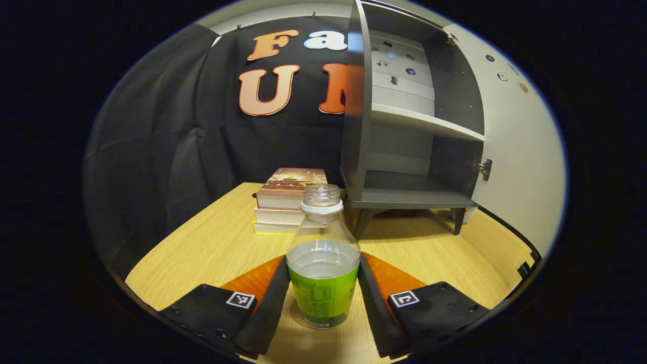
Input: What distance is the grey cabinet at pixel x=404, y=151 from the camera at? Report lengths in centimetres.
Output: 49.8
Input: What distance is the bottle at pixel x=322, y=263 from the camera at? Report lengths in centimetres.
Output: 10.6
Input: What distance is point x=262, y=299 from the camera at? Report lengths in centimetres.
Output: 6.9
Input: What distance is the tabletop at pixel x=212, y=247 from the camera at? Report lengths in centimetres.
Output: 28.1
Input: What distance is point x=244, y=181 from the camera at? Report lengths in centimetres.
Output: 79.2
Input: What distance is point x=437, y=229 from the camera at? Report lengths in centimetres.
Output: 38.7
